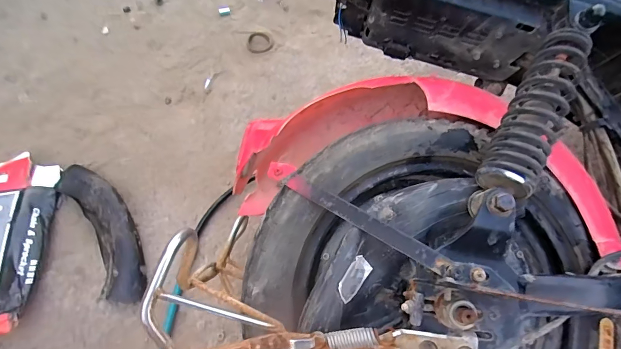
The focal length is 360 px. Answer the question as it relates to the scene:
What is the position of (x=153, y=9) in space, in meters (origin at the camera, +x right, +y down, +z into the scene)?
(-0.338, -0.356, 0.770)

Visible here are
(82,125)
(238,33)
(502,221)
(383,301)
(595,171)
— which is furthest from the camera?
(238,33)

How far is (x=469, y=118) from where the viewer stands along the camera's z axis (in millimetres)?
370

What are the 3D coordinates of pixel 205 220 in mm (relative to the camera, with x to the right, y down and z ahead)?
(-168, 73, 573)

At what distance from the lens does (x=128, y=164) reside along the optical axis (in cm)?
62.3

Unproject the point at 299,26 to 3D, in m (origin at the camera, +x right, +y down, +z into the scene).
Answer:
(-0.023, -0.310, 0.752)

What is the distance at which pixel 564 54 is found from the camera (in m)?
0.335

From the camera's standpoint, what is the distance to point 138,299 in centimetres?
51.4

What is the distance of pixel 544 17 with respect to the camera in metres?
0.371

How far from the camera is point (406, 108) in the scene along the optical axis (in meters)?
0.463

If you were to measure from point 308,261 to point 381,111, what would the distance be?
0.230 metres

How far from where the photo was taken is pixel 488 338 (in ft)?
0.941

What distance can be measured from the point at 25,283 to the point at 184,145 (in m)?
0.299

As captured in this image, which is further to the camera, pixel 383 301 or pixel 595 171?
pixel 595 171

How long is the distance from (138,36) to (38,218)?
400mm

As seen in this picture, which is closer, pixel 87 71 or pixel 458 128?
pixel 458 128

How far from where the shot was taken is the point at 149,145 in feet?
2.086

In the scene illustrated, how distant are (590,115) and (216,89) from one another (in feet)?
1.906

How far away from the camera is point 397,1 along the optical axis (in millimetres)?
387

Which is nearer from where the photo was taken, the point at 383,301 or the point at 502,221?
the point at 502,221

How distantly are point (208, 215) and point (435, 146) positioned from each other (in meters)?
0.375

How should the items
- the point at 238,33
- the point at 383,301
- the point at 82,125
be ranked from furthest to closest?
the point at 238,33
the point at 82,125
the point at 383,301

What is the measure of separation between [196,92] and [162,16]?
0.700 feet
